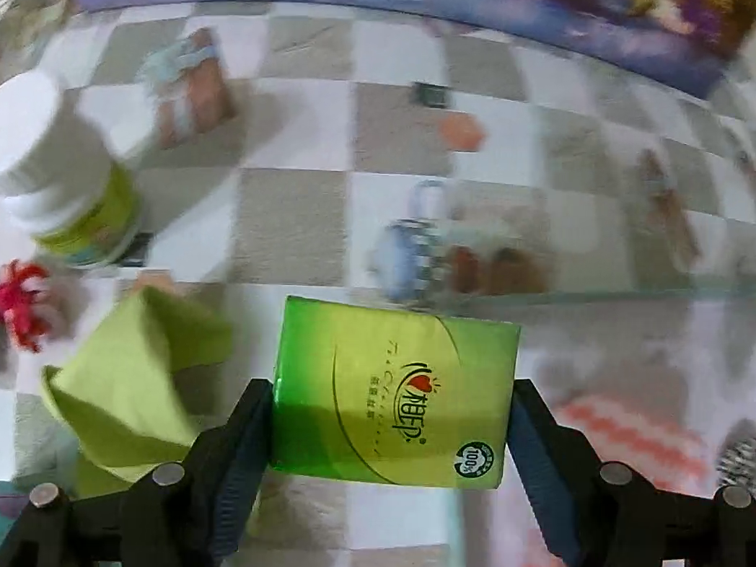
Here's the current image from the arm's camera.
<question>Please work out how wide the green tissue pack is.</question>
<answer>6.0 cm.</answer>
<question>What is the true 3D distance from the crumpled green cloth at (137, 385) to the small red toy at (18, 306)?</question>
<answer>8.6 cm.</answer>
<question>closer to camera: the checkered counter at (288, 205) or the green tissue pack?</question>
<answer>The green tissue pack.</answer>
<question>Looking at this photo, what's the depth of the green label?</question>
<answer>16.7 cm.</answer>
